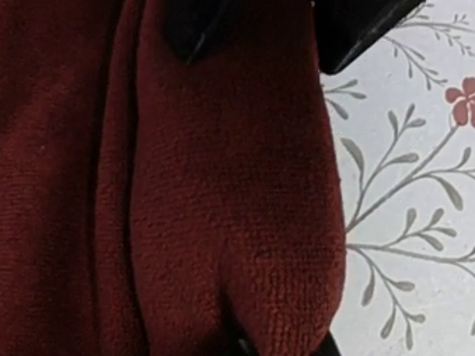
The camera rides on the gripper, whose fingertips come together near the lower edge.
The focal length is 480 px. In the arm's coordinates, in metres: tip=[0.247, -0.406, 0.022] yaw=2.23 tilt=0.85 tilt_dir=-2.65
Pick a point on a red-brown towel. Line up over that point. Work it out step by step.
Red-brown towel: pixel (72, 206)
Going straight down, the gripper lands at: (283, 349)
Error right in the image ~ -0.049 m
Error up in the image ~ 0.030 m
Image right, in the arm's axes = (cos(yaw), sin(yaw)) = (cos(2.23), sin(2.23)) = (-0.612, 0.790)
Image up, in the arm's axes = (-sin(yaw), cos(yaw)) = (-0.790, -0.612)
Move = error right * image right + error up * image up = -0.049 * (-0.612, 0.790) + 0.030 * (-0.790, -0.612) = (0.006, -0.057) m
Target = tip + move = (0.247, -0.406) + (0.006, -0.057) = (0.253, -0.463) m
Distance to move = sqrt(0.006**2 + (-0.057)**2) = 0.057 m
Lined up before the move (within 0.02 m)? 0.057 >= 0.02, so no
